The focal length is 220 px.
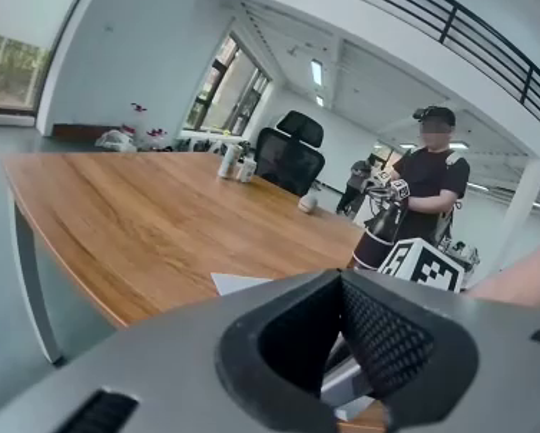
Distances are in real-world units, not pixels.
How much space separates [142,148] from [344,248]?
3.182 metres

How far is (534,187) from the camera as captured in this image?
1.475 metres

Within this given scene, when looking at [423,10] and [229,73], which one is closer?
[423,10]

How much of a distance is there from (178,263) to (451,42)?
327.2cm

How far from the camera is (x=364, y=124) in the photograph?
4584 millimetres

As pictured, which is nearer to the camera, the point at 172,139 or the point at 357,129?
the point at 172,139

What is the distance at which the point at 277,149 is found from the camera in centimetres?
144.2

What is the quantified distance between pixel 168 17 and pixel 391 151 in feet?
17.020

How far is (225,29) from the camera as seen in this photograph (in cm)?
291.1

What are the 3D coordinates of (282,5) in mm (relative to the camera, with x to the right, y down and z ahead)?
(-29, -2368, 1770)

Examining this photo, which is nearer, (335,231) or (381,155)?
(335,231)

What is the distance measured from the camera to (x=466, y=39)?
1.318 meters

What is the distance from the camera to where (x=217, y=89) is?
419.9 centimetres

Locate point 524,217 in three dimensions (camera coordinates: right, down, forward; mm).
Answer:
(3262, 269, 1646)

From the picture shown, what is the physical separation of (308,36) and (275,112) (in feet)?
9.646

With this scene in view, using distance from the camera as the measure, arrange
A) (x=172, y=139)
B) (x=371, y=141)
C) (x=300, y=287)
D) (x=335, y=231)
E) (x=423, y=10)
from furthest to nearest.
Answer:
(x=371, y=141) → (x=172, y=139) → (x=423, y=10) → (x=335, y=231) → (x=300, y=287)

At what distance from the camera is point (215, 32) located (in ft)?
9.170

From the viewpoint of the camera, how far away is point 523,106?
3.948 ft

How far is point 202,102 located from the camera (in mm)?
4086

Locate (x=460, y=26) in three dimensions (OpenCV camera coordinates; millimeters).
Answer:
(2228, -2284, 1277)

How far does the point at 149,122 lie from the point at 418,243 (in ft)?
11.873

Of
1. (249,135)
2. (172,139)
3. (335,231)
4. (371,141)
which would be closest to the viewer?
(335,231)

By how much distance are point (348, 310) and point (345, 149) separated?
222.71 inches
